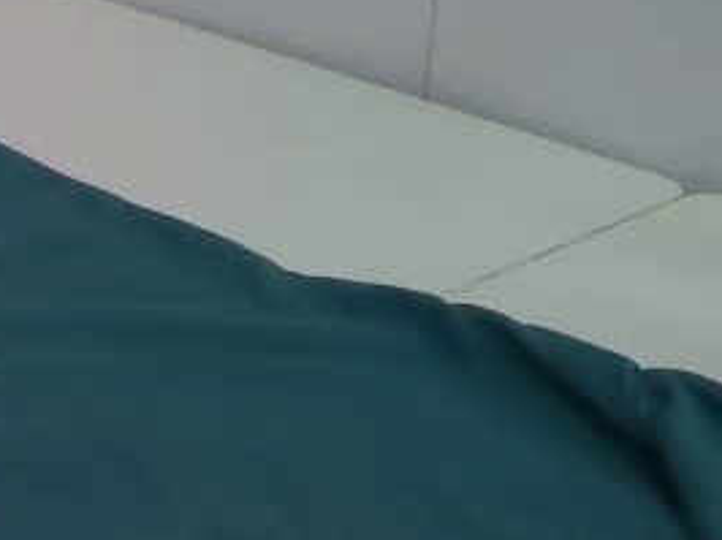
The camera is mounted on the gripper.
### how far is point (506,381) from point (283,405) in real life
About 3.4 in, straight-line.

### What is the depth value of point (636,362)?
Looks like 24.5 in.

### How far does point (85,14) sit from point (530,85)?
Approximately 12.2 in.

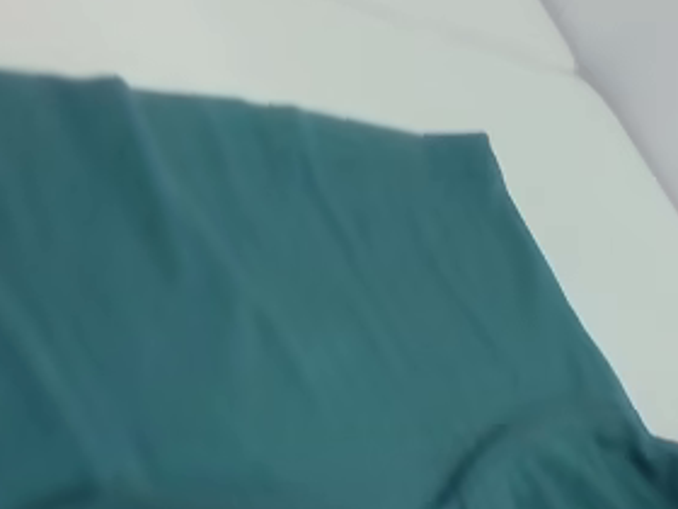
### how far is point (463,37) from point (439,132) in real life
About 5.4 in, straight-line.

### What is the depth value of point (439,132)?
Looks like 27.5 in.

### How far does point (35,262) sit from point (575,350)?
Approximately 12.1 in.

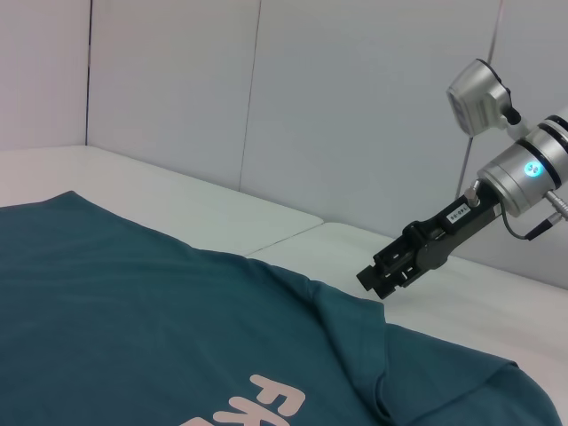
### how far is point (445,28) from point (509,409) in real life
About 21.8 in, straight-line.

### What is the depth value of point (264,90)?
Looks like 37.5 in.

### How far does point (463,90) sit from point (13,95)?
Approximately 32.3 in.

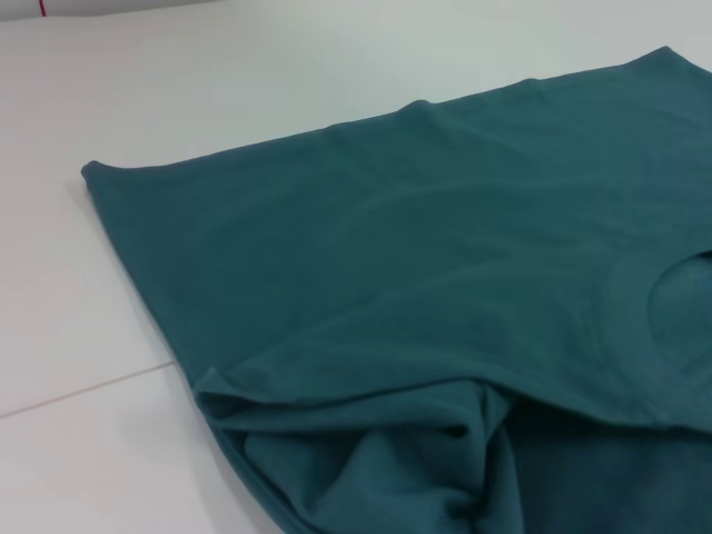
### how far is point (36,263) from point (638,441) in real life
About 12.5 in, straight-line.

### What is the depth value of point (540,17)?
Looks like 30.0 in.

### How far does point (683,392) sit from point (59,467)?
Approximately 10.4 in.

